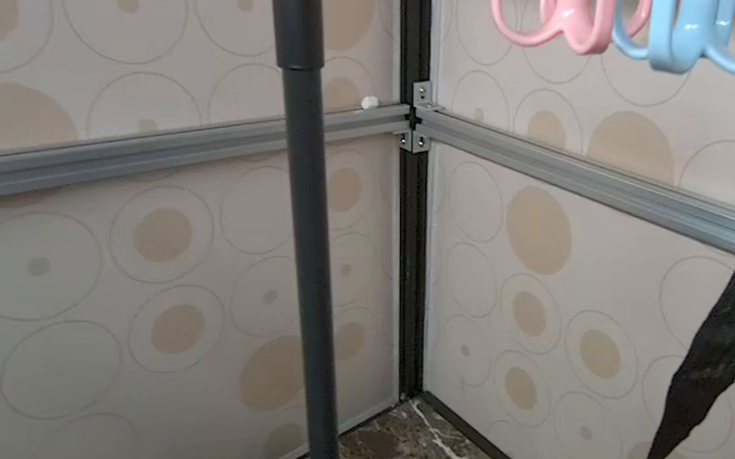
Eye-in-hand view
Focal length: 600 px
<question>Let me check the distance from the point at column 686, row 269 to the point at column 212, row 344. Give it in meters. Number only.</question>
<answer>0.558</answer>
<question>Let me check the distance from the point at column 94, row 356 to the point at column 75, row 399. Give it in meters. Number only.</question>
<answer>0.047</answer>
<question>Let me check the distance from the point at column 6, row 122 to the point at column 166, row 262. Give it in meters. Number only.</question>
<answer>0.193</answer>
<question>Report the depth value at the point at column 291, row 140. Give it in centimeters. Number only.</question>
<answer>37.1</answer>
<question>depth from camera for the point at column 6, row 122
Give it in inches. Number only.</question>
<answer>23.6</answer>
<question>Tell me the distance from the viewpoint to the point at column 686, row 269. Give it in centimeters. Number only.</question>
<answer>55.0</answer>
